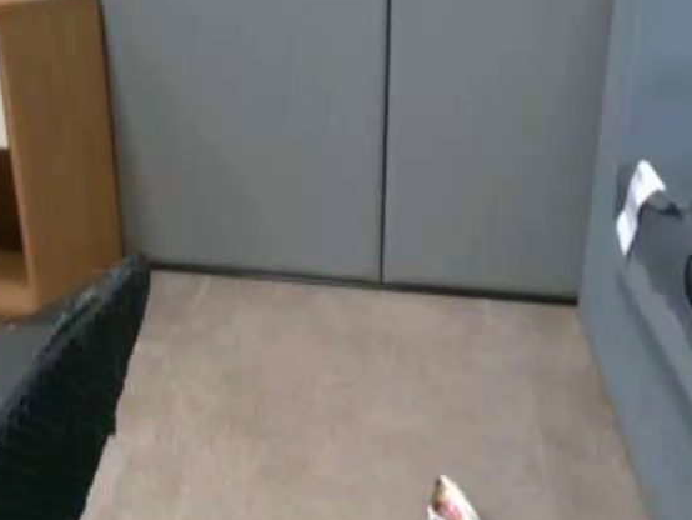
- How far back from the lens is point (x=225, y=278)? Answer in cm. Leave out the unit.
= 131.8
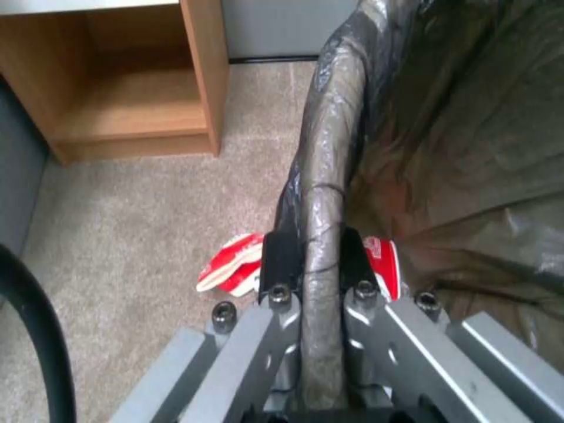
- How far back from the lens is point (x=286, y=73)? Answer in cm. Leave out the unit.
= 87.7
